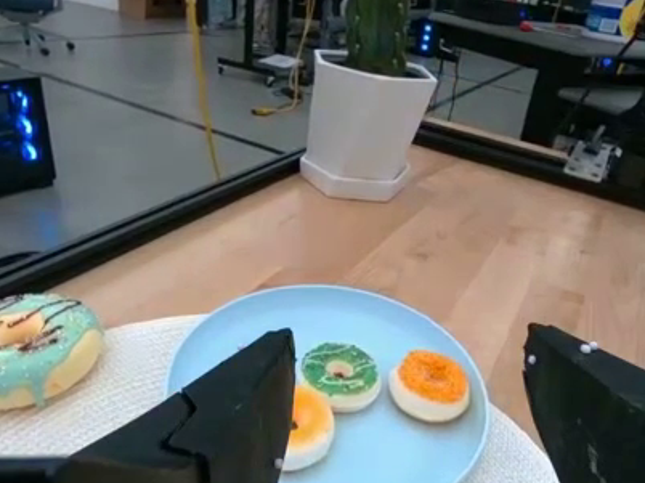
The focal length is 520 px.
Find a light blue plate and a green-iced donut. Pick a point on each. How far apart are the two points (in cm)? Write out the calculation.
Light blue plate: at (397, 462), depth ≈ 28.5 cm
Green-iced donut: at (337, 366), depth ≈ 32.2 cm
Gap in the image plane ≈ 5.6 cm
Depth gap = 32.2 − 28.5 = 3.7 cm
Straight-line distance = √(gap in the image plane² + depth gap²) = √(5.6² + 3.7²) = 6.7 cm
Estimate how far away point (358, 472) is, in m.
0.28
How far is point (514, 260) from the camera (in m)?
0.51
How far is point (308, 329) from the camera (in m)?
0.37
